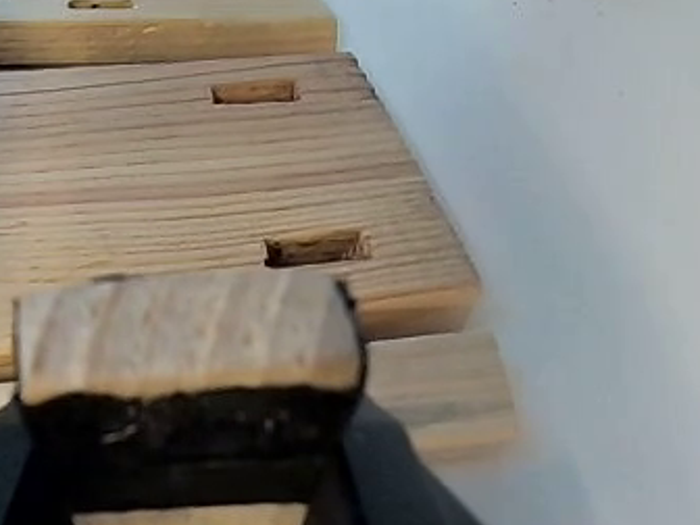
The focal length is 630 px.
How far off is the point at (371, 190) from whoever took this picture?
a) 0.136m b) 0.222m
b)

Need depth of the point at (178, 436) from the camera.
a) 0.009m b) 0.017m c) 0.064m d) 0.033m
c)

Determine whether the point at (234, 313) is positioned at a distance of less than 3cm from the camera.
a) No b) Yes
a)

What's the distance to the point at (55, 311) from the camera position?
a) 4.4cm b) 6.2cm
b)

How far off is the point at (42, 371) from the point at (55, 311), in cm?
0.7cm

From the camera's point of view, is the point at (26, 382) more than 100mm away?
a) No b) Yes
a)

